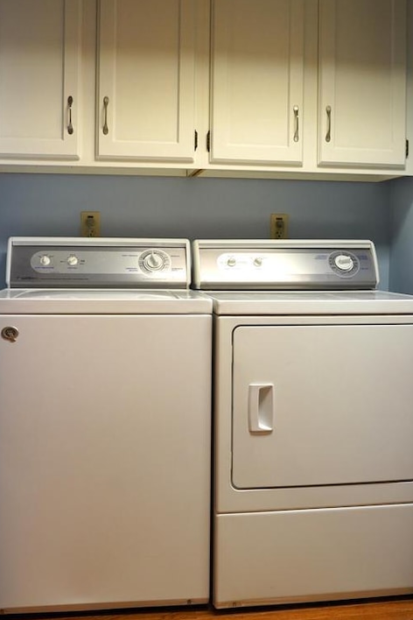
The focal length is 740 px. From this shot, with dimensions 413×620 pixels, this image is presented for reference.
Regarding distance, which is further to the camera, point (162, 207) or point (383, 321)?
point (162, 207)

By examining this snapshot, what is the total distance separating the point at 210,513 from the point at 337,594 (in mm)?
487

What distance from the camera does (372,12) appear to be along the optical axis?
2.62m

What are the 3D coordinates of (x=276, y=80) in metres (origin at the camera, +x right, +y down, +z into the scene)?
(0.25, -0.81, 2.58)

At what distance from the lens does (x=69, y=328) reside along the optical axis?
219 centimetres

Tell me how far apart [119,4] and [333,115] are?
83 centimetres

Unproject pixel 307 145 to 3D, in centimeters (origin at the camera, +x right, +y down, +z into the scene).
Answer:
(36, -59, 262)

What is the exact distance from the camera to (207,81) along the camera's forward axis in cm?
254

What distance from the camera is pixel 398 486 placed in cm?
235

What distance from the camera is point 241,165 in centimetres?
259

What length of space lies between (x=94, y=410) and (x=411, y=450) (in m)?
1.01

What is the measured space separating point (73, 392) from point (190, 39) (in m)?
1.25

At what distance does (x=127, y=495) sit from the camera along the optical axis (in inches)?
88.4

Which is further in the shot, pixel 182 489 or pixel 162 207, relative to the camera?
pixel 162 207

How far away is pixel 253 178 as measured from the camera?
113 inches

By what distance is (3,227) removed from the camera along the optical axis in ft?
9.14

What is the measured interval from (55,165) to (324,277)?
107cm

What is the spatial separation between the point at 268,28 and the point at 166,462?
1515 mm

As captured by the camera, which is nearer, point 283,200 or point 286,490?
point 286,490

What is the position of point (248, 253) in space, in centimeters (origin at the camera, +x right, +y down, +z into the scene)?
(16, -21, 278)

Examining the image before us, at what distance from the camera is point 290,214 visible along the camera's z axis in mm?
2959
